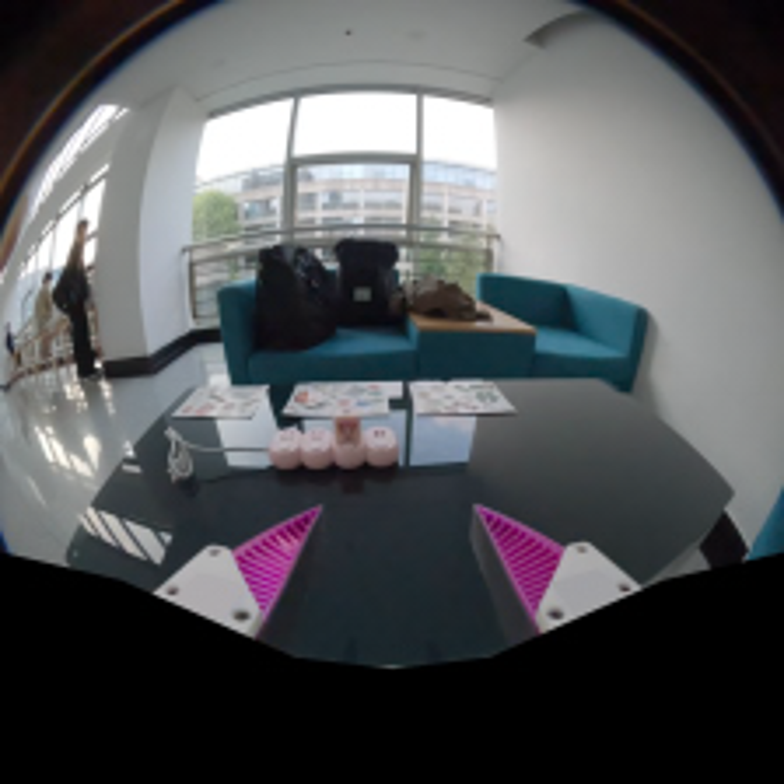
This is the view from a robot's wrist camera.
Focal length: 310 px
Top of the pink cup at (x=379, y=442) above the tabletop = 0.034 m
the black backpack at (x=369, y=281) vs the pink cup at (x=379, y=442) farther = The black backpack
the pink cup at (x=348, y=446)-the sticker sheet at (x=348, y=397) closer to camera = The pink cup
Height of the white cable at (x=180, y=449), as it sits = 0.038 m
